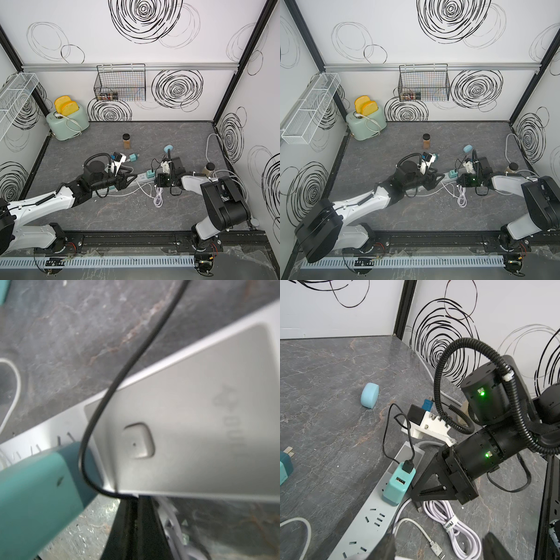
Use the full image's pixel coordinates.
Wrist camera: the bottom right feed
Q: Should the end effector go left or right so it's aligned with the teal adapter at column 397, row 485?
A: I'd say left.
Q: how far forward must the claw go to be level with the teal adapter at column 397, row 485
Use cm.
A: About 11.1 cm, forward only.
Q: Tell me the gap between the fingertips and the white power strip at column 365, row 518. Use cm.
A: Estimated at 16.8 cm.
